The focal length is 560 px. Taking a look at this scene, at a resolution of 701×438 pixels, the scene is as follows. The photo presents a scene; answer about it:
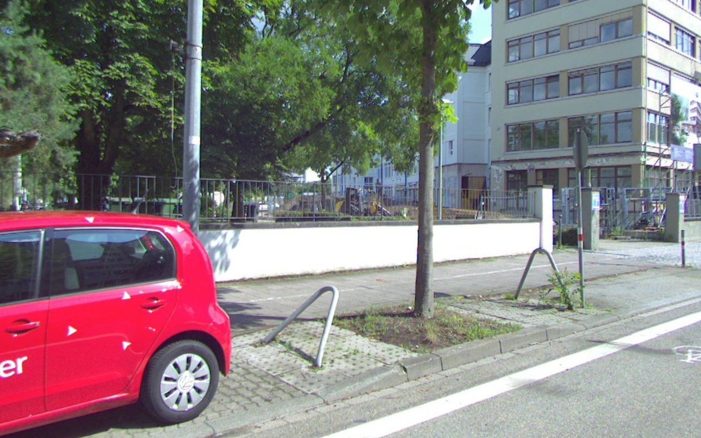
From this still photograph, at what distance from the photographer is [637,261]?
584 inches

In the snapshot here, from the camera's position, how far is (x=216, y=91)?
17408 millimetres

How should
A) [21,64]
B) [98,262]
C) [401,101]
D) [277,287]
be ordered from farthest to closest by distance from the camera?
[401,101]
[21,64]
[277,287]
[98,262]

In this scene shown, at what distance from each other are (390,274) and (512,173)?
143 feet

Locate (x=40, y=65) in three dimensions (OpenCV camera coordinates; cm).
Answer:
(-734, -350, 1257)

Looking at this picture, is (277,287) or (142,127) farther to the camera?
(142,127)

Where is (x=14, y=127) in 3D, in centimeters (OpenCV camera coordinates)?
(-664, -173, 1050)

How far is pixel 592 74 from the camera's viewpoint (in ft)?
166

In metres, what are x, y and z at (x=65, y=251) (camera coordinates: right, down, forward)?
(-1.92, 0.21, 3.63)

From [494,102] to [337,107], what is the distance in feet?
120

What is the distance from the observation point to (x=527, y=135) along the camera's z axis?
5670 centimetres

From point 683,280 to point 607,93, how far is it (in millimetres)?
38097

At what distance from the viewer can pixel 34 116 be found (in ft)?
38.8

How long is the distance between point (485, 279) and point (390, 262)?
214 centimetres

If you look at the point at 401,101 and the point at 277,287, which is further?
the point at 401,101

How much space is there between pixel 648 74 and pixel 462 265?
38.9 meters

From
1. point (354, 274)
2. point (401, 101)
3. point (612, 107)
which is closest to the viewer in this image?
point (354, 274)

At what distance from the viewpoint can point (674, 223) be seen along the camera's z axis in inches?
932

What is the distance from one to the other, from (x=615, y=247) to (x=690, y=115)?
10.3 m

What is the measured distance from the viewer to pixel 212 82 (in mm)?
17456

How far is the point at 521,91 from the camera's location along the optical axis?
169ft

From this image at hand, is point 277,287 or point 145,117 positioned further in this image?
point 145,117

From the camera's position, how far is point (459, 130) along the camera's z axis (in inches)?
2548
